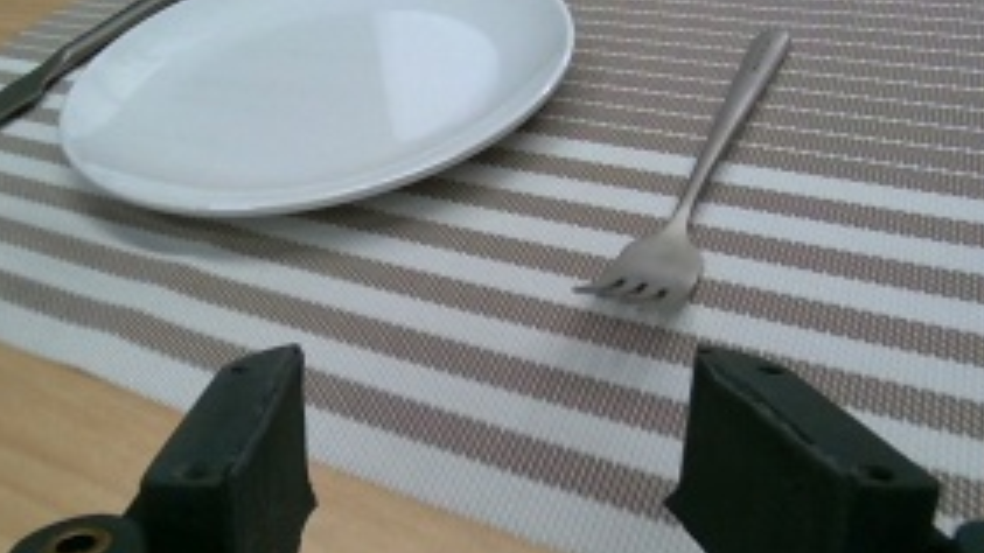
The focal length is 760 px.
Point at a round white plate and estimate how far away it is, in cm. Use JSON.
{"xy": [320, 82], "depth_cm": 31.1}
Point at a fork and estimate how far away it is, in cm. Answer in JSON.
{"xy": [656, 271], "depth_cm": 21.2}
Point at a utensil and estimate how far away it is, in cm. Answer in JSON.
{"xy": [19, 92], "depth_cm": 34.4}
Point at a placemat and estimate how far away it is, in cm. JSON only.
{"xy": [499, 386], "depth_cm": 19.6}
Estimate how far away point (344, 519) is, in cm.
17.6
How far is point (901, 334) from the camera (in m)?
0.19
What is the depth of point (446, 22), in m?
0.33
